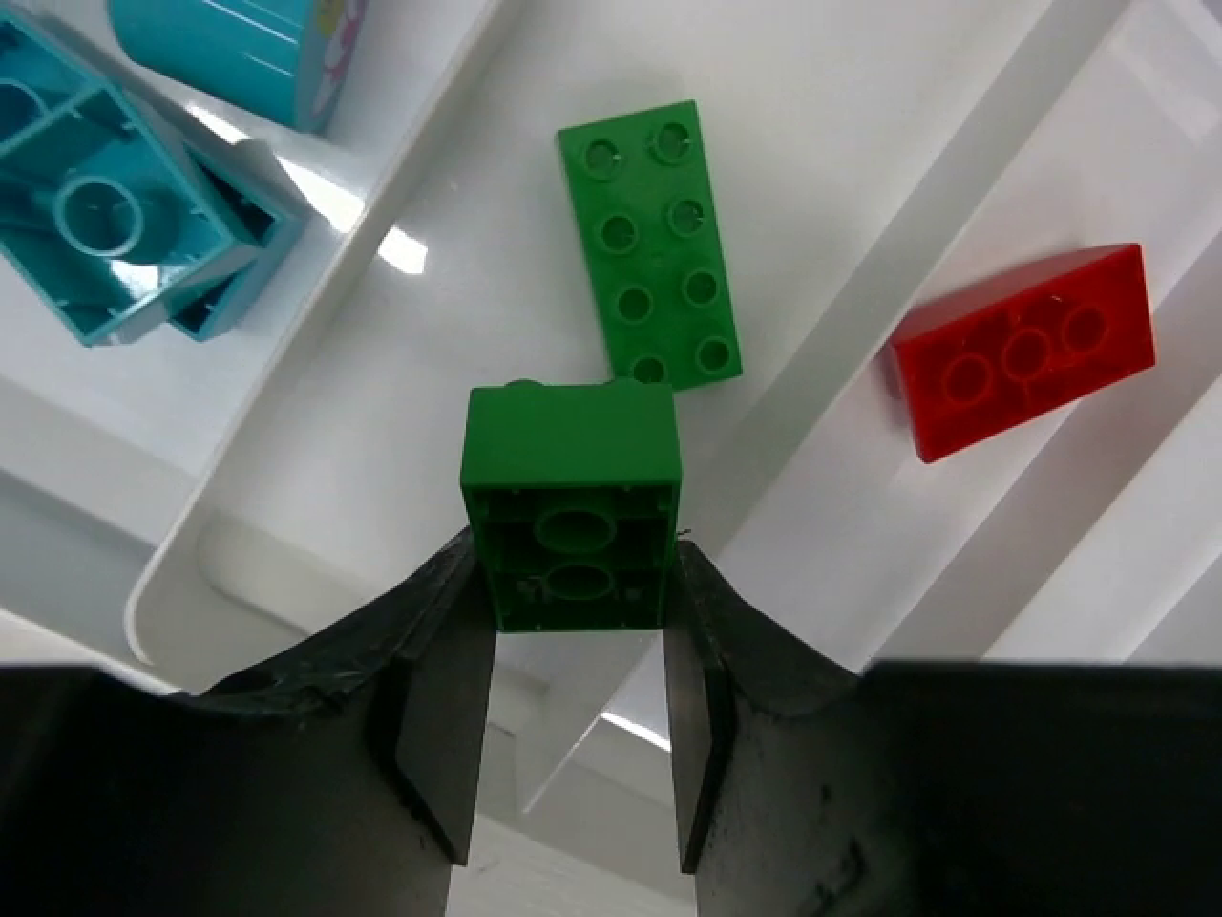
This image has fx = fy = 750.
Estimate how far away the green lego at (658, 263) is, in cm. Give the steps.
True size ≈ 6.1 cm
Edge pixels: (625, 117), (687, 387)
Size in the image = sqrt((687 - 625)^2 + (387 - 117)^2) = 277 px
Distance = focal length * true size / size in the image = 750 * 6.1 / 277 = 16.5 cm
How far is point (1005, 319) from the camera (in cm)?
17.7
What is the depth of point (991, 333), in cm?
17.8
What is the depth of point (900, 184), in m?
0.185
